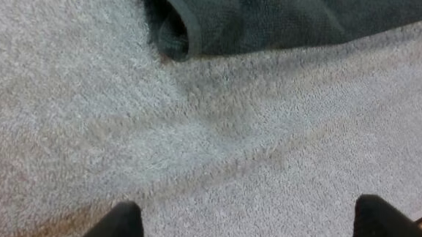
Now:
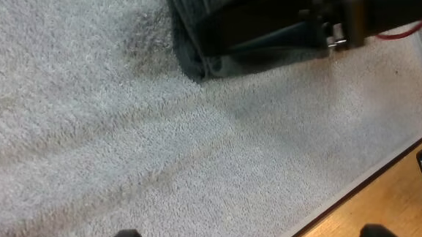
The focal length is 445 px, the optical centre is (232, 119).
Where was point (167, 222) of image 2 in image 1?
[276, 198]
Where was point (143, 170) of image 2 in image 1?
[258, 146]
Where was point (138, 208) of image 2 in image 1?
[251, 182]
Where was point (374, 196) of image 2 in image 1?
out of view
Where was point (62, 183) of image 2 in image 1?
[185, 151]
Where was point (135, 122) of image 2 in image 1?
[253, 99]
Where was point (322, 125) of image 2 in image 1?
out of view
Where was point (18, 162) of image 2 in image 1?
[149, 128]
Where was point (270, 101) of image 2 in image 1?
[390, 86]
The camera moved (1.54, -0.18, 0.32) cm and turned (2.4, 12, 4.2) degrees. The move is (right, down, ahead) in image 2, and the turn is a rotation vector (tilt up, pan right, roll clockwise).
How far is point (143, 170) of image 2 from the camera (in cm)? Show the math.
In image 1: (258, 146)
Lens distortion: small
With the camera's turn undone = (258, 146) rotated by (-2.4, -12, -4.2) degrees = (167, 167)
Parallax in x = 167 - 143 = 24 px
Pixels from centre = 167 - 232 = -65 px
Depth = (focal length · move right - pixels from centre · move ahead) / parallax = (445 · 1.54 - (-65) · 0.32) / 24 = (685.3 - (-20.8)) / 24 = 706.1 / 24 = 29.4 cm
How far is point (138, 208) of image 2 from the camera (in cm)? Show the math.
In image 1: (251, 182)
Lens distortion: small
With the camera's turn undone = (251, 182) rotated by (-2.4, -12, -4.2) degrees = (162, 204)
Parallax in x = 162 - 138 = 24 px
Pixels from centre = 162 - 232 = -70 px
Depth = (focal length · move right - pixels from centre · move ahead) / parallax = (445 · 1.54 - (-70) · 0.32) / 24 = (685.3 - (-22.4)) / 24 = 707.7 / 24 = 29.5 cm
